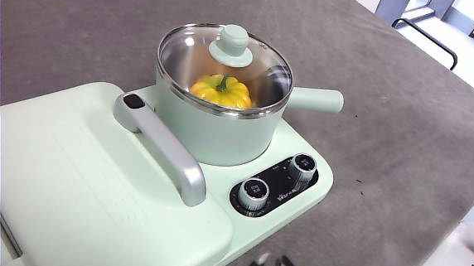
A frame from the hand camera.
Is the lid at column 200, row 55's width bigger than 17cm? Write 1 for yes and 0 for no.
0

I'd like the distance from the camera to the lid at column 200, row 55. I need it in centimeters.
Approx. 42.7cm.

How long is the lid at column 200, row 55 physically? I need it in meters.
Approx. 0.157m.

